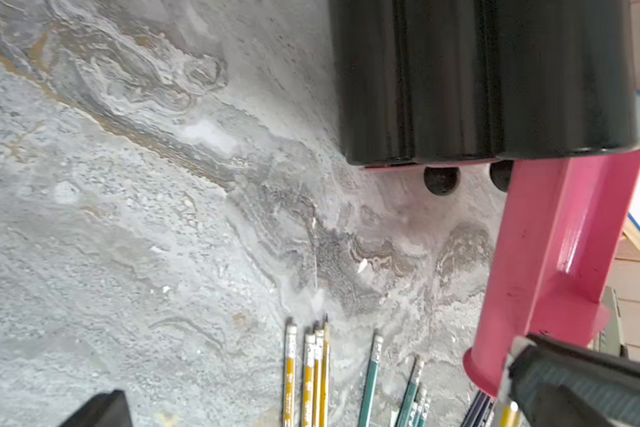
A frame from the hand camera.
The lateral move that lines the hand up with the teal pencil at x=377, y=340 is 3.8 centimeters to the right.
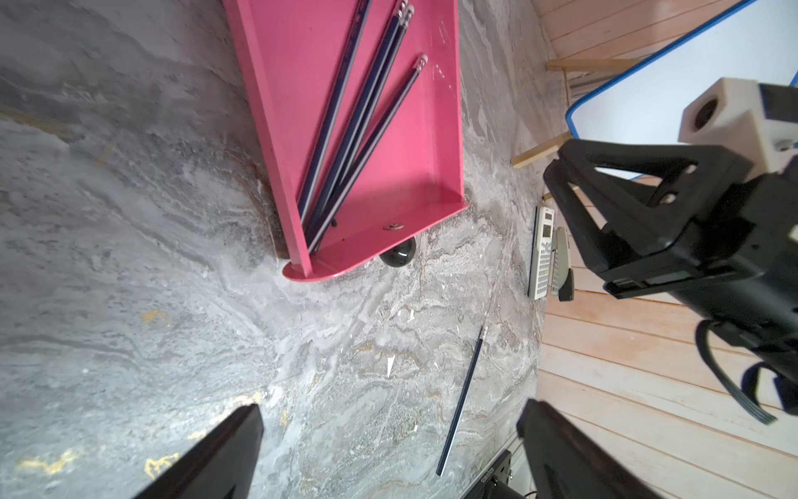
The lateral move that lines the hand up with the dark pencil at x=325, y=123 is 4.1 centimeters to the left.
